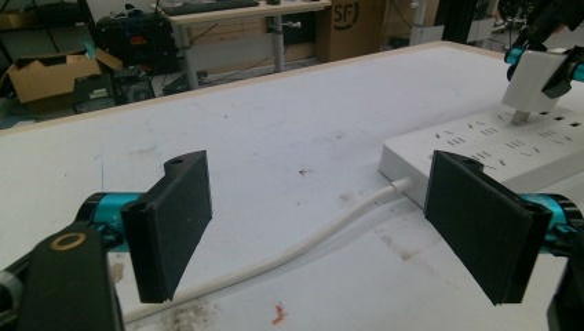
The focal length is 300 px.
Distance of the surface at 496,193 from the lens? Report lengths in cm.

7.5 cm.

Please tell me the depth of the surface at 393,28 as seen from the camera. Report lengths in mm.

2782 mm.

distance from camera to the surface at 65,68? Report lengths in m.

1.939 m.

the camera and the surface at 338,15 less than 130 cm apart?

No.

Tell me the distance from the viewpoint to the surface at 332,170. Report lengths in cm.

28.5 cm.

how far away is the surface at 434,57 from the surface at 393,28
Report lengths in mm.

2552 mm.

